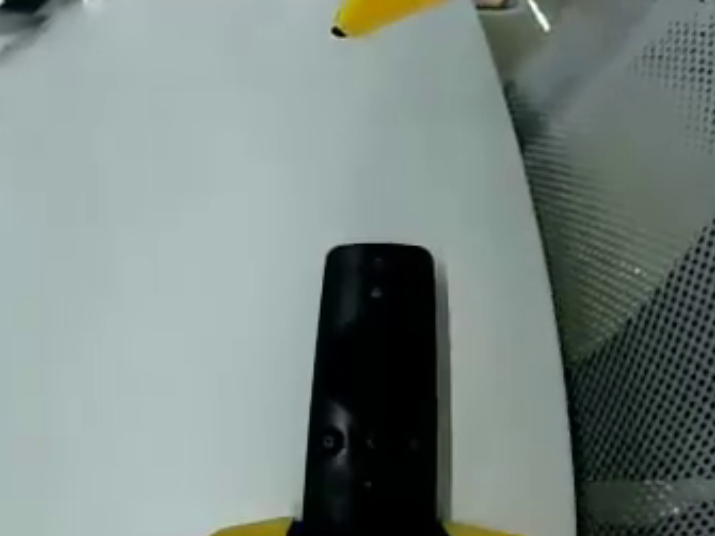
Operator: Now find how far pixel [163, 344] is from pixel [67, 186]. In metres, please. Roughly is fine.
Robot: 0.13 m
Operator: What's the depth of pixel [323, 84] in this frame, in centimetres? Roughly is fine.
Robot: 23 cm
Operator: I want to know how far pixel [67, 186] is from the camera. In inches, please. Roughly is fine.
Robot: 8 in
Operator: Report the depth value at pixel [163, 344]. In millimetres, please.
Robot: 159 mm
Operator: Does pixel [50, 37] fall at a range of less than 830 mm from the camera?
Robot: yep
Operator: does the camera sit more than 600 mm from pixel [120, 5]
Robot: nope
